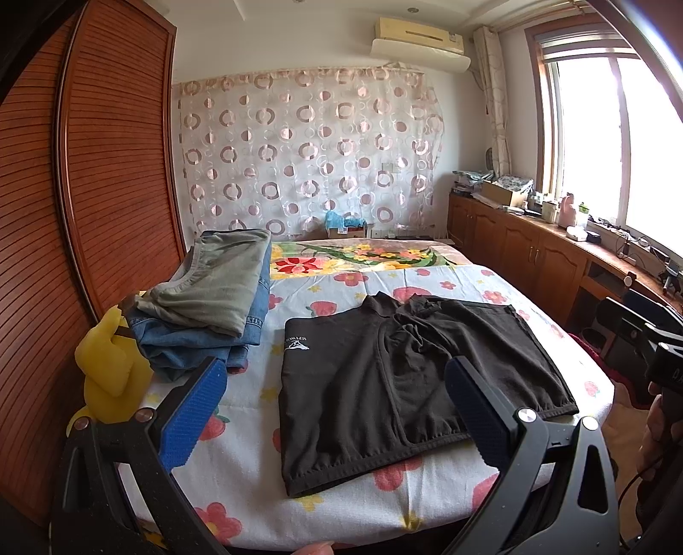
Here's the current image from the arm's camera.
Depth-wise, which is further back, the flower-print bed sheet at column 256, row 504 or the black pants at column 401, row 384?
a. the black pants
b. the flower-print bed sheet

a

Depth-wise, which is further back, the spot at column 147, row 205 or the spot at column 412, row 307?
a. the spot at column 147, row 205
b. the spot at column 412, row 307

a

Depth-wise, which is further back, the spot at column 109, row 284 or the spot at column 472, row 426?
a. the spot at column 472, row 426
b. the spot at column 109, row 284

b

Depth-wise, which is further back, the spot at column 227, row 430 or the spot at column 226, row 347?
a. the spot at column 227, row 430
b. the spot at column 226, row 347

b

Compute the depth of the spot at column 267, row 175 in camera coordinates.
a. 12371 mm
b. 1916 mm
c. 6644 mm
d. 3568 mm

b

Distance, the spot at column 226, row 347 to the flower-print bed sheet at column 256, row 504?
a. 184 mm
b. 131 mm
c. 93 mm

a

How far would I have to move to get from the black pants at column 401, row 384 to the spot at column 412, row 307 in a straight line?
a. 158 mm
b. 339 mm

a

how far is the spot at column 472, row 426 from the spot at column 147, row 205 in real life
a. 1211 mm
b. 734 mm

a

